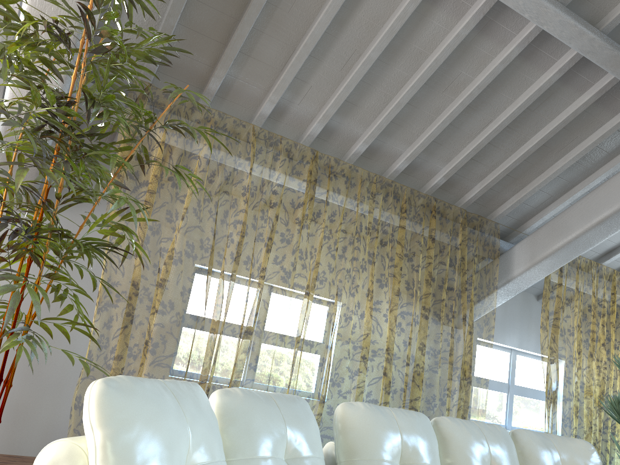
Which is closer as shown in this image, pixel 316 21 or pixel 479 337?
pixel 316 21

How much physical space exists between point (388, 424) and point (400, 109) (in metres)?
2.68

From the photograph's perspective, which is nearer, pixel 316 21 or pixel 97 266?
pixel 316 21

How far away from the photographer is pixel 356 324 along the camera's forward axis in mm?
9345

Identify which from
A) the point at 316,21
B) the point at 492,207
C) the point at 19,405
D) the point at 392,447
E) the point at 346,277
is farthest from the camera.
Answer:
the point at 346,277

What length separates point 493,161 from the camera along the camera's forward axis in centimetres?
466

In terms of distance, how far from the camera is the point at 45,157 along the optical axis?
207cm

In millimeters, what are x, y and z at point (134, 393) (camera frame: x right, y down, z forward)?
(-389, 358, 1190)

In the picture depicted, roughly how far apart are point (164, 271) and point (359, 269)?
738cm

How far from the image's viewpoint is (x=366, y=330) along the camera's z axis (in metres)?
13.4

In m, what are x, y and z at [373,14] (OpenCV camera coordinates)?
(0.41, -1.42, 3.50)

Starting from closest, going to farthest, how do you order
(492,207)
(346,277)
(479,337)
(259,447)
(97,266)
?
(259,447) → (97,266) → (492,207) → (346,277) → (479,337)

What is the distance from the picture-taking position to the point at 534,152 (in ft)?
15.1

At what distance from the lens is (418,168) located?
4658mm

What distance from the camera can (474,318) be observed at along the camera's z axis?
1002cm

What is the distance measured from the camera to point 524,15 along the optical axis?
10.8 ft

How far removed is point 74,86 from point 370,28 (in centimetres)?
201

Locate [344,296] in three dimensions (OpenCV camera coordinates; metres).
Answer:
(0.57, 1.08, 9.02)

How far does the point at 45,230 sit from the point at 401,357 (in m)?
8.00

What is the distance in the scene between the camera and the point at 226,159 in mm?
9686

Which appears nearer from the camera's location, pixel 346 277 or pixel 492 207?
pixel 492 207

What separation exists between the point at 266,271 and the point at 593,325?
11.0 metres

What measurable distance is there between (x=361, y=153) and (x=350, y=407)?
9.06 ft
